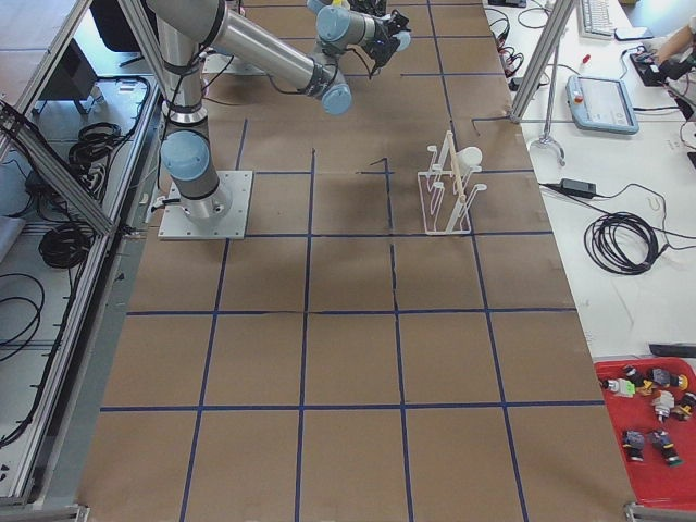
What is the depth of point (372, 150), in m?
1.347
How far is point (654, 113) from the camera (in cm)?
152.5
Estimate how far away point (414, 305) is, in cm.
106.6
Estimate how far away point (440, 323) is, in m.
1.042
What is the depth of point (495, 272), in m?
1.114
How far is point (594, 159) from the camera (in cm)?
141.4
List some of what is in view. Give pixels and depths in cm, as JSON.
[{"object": "white ikea cup", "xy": [469, 159], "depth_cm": 112.6}, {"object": "teach pendant tablet", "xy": [603, 104], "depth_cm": 151.8}, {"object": "red parts tray", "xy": [654, 482], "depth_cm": 92.0}, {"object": "white keyboard", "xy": [594, 22], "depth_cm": 176.1}, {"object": "black power adapter", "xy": [586, 189], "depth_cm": 132.7}, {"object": "white wire cup rack", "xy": [442, 215], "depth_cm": 119.6}]
